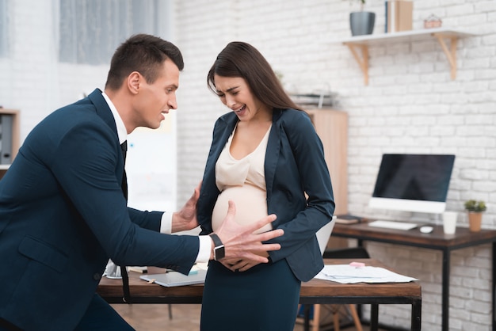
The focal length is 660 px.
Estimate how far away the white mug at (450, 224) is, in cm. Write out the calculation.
Edge pixels: (449, 211), (449, 234)
Physical size ≈ 14.3 cm
Apparent size = 234 - 211 = 23 px
Depth = focal length × physical size / apparent size = 660 × 14.3 / 23 = 410.3 cm
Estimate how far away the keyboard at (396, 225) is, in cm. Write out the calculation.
Edge pixels: (369, 222), (416, 227)
Physical size ≈ 30.8 cm
Apparent size = √((416 - 369)² + (227 - 222)²) = 47 px
Depth = focal length × physical size / apparent size = 660 × 30.8 / 47 = 432.5 cm
